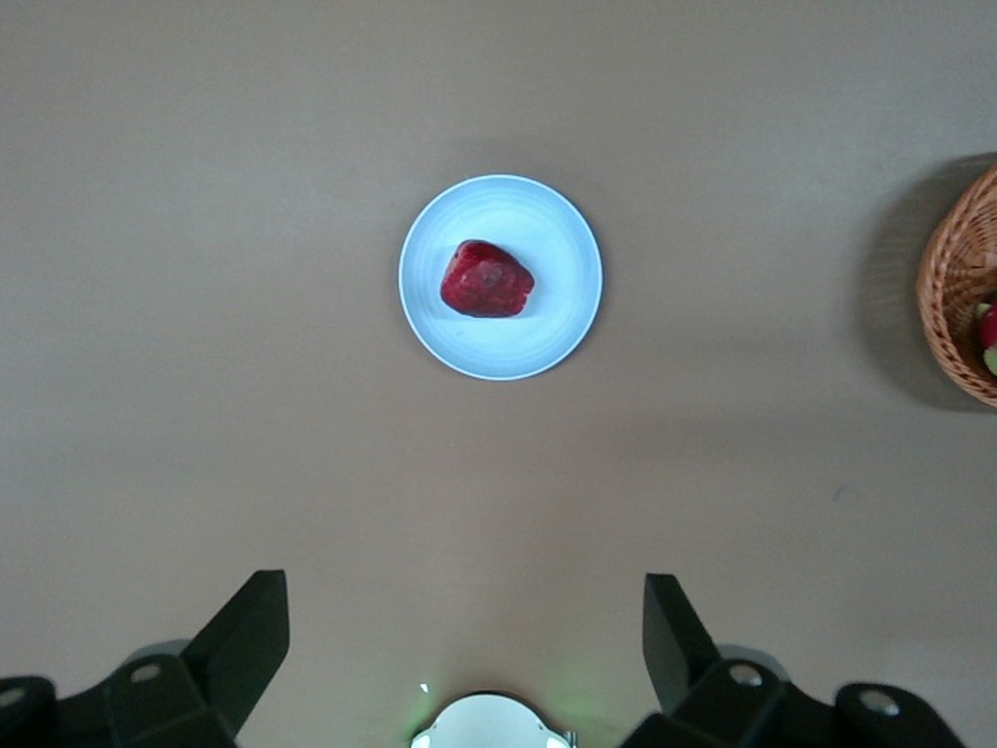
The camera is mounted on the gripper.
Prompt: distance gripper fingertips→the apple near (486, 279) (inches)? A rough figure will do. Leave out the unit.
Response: 16

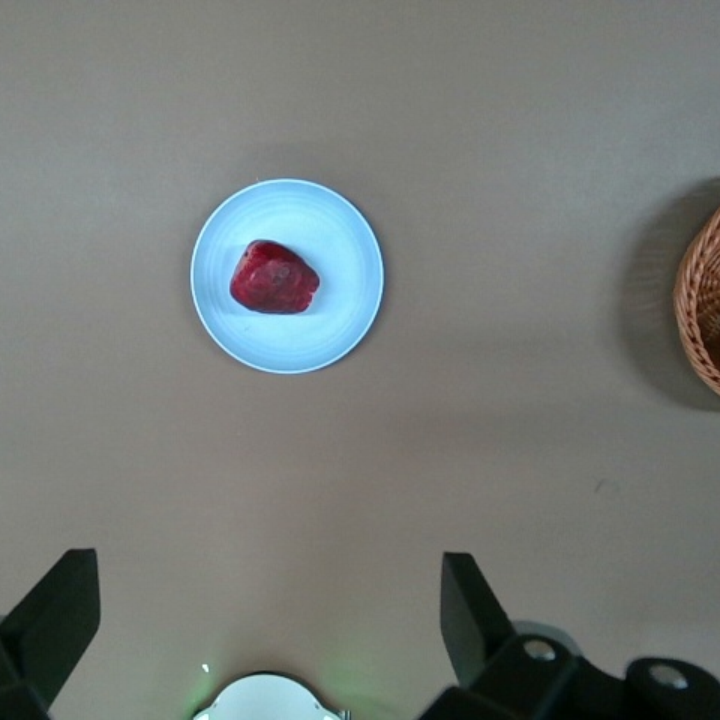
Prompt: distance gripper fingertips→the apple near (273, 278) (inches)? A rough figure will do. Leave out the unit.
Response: 16

